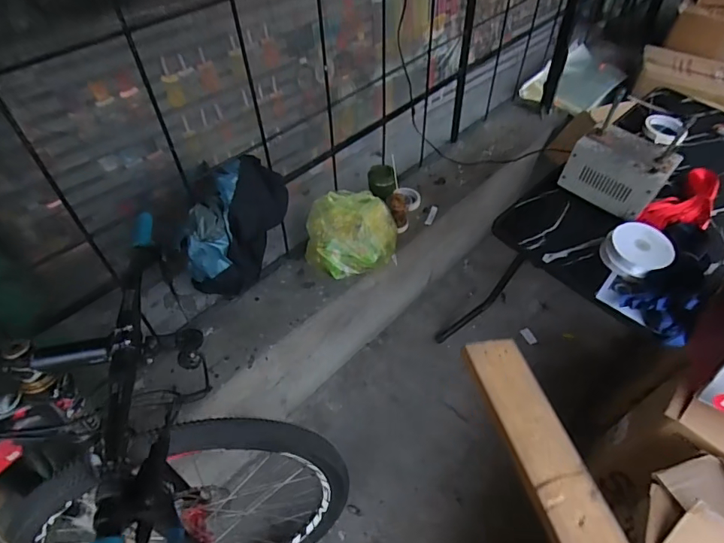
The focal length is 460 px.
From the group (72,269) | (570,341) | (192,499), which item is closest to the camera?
(192,499)

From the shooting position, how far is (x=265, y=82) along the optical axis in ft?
4.028

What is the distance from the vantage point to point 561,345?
1648 mm

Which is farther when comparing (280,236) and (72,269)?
(280,236)

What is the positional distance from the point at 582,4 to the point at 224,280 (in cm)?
206.6

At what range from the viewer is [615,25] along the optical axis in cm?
213.7

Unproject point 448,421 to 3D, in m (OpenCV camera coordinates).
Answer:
(0.272, 0.472, 1.445)

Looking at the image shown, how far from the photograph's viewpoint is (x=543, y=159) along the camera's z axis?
1.748 metres

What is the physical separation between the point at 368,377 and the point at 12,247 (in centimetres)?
102.0

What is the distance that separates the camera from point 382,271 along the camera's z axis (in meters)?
1.305

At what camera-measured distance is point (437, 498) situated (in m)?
1.306

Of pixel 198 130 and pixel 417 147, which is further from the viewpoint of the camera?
pixel 417 147

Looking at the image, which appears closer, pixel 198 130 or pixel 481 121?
pixel 198 130

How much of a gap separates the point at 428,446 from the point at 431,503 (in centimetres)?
16.3

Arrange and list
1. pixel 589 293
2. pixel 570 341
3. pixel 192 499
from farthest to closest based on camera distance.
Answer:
pixel 570 341 → pixel 192 499 → pixel 589 293

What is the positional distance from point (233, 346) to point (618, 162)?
938mm

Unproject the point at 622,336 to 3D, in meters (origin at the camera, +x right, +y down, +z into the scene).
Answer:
(0.877, 0.220, 1.552)

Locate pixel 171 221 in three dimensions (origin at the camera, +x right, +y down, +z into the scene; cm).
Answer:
(-49.5, -12.9, 118.7)

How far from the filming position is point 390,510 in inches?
50.32

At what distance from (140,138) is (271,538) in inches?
41.39

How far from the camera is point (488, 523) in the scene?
1.249 metres

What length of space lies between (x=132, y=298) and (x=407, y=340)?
1046mm

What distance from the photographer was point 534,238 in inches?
36.51
